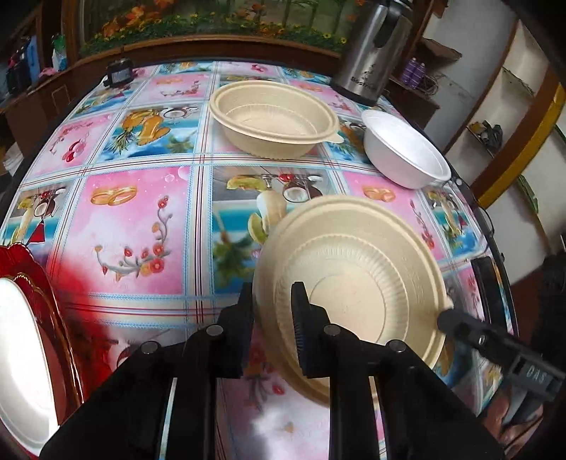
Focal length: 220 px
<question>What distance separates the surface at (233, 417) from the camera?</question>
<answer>4.0 inches</answer>
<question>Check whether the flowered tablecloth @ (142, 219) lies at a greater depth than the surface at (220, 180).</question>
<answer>no</answer>
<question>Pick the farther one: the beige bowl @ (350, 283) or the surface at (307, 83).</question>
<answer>the surface at (307, 83)</answer>
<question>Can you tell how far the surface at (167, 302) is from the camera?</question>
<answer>5.3 inches</answer>
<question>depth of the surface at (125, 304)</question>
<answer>4.9 inches</answer>
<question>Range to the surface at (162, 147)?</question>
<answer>8.3 inches</answer>
